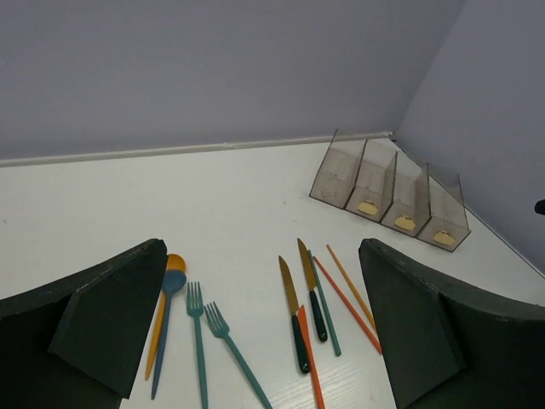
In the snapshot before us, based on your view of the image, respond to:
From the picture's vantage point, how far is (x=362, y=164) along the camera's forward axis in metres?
0.848

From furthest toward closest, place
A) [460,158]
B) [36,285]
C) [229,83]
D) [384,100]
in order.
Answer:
[384,100] → [460,158] → [229,83] → [36,285]

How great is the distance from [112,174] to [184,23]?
30.5cm

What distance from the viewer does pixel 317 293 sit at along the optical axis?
53.3 centimetres

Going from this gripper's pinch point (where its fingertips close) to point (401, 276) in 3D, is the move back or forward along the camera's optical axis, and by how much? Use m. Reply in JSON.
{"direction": "back", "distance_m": 0.050}

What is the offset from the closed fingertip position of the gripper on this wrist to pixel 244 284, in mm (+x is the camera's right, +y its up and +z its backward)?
(-41, -99, -366)

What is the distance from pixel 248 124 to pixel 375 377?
0.594 meters

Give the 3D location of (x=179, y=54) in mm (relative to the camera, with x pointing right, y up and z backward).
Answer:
(-180, 290, -623)

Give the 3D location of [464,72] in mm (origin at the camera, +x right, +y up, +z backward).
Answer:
(476, 342, -827)

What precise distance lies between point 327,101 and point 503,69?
401 millimetres

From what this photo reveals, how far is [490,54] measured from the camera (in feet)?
2.522

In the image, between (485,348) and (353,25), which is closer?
(485,348)

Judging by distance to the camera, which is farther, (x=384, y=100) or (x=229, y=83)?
(x=384, y=100)

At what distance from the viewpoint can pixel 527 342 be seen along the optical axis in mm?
51

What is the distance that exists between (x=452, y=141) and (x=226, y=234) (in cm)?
67.3

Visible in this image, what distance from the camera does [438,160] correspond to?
92.7 centimetres

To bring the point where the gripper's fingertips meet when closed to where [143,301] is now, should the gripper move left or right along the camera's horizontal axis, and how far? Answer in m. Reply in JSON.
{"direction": "left", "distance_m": 0.043}

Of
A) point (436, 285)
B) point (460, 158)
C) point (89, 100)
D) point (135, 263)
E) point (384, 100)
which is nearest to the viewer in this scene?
point (436, 285)

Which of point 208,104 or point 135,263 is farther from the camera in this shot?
point 208,104

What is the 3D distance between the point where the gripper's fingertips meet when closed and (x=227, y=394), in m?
0.327

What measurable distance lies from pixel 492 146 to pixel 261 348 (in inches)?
28.65

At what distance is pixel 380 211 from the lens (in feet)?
2.203

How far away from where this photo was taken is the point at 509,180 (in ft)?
2.526

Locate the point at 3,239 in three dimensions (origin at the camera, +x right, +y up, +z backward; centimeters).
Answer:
(-39.4, -4.4, -47.9)

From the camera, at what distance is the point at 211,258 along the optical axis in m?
0.537

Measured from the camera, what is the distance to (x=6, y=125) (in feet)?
1.925

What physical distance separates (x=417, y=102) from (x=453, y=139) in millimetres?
161
